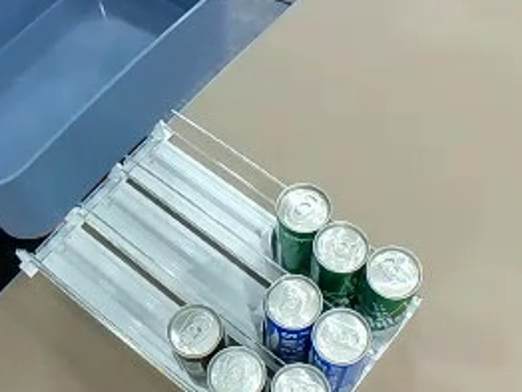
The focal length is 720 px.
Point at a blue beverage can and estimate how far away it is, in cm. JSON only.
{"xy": [291, 307], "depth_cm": 62.3}
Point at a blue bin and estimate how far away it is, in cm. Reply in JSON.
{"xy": [52, 64], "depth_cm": 64.8}
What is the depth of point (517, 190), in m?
0.815
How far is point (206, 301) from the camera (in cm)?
77.5
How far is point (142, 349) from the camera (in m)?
0.758
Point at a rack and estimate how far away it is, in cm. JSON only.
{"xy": [172, 233], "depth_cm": 80.9}
